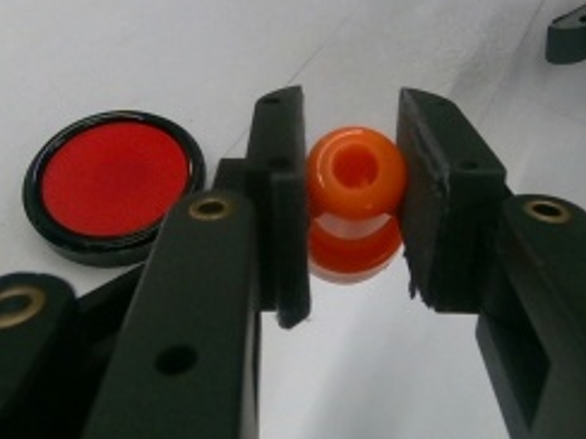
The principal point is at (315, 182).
What is the position of the red disc in metres, measured from the camera along the axes x right, y down, z forward? -0.077, -0.004, 0.206
Write the position of the orange plastic knob relative to the camera as x, y, z, in metres, using the axes x right, y down, z forward. 0.008, -0.004, 0.105
